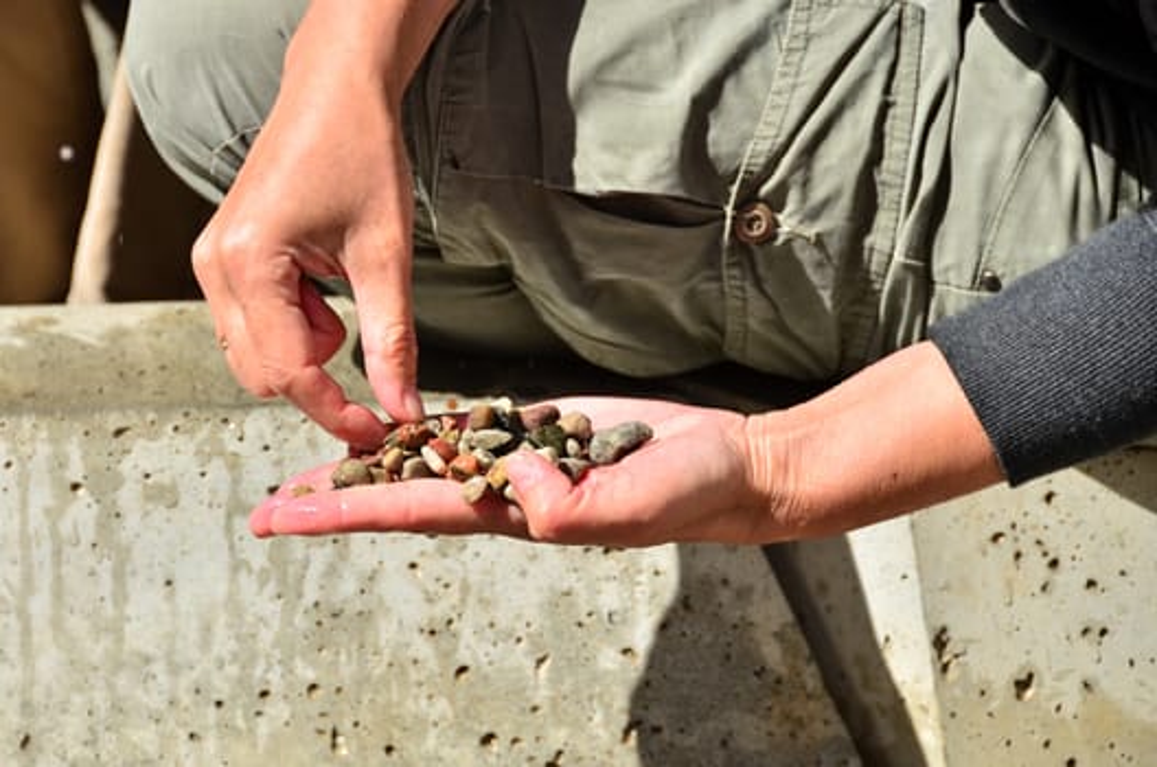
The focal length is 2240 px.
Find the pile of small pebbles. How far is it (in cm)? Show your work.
Pixel: (489, 448)
Opposite edges: (334, 470), (651, 432)
Span in the image = √((651 - 334)² + (470 - 432)²) = 319 px
True span ≈ 10.5 cm
Distance from the camera = focal length · true span / span in the image = 2240 · 10.5 / 319 = 73.7 cm
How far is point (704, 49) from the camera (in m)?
0.760
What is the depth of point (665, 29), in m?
0.758
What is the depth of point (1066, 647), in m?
0.828
